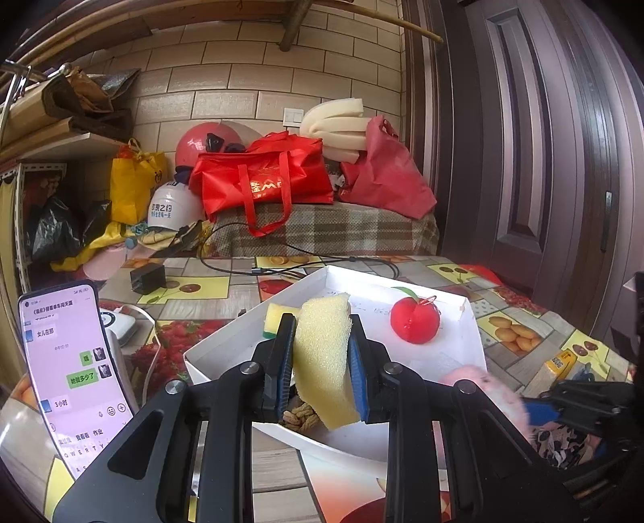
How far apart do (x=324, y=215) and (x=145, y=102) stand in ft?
3.03

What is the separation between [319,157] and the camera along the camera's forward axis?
68.5 centimetres

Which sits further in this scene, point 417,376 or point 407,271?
point 407,271

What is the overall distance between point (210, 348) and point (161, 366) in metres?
0.07

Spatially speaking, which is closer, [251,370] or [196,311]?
[251,370]

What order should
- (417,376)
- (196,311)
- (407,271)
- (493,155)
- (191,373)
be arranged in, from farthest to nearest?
(493,155) → (407,271) → (196,311) → (191,373) → (417,376)

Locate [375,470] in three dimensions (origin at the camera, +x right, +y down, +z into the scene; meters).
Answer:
(0.036, 0.130, 0.112)

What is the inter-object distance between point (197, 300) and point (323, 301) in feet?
1.01

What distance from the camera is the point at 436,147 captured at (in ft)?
2.60

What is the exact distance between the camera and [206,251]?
2.178ft

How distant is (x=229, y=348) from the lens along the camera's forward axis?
221 mm

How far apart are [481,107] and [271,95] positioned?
87.5cm

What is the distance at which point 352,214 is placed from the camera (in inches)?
28.37

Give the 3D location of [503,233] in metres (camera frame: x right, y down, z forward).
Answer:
(0.670, -0.107, 0.706)

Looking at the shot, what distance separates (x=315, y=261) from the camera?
565 mm

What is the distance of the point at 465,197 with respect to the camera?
78.0 cm

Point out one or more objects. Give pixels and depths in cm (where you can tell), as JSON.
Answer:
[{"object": "phone", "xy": [77, 361]}, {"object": "yellow sponge", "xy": [323, 358], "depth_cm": 9.2}, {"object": "white box", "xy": [462, 349], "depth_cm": 26.5}, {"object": "yellow-and-green scouring sponge", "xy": [276, 318]}, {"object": "fruit-patterned tablecloth", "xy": [519, 334], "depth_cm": 29.4}, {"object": "black charger", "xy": [147, 277], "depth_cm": 34.7}]

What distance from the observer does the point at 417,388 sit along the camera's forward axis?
6.4cm
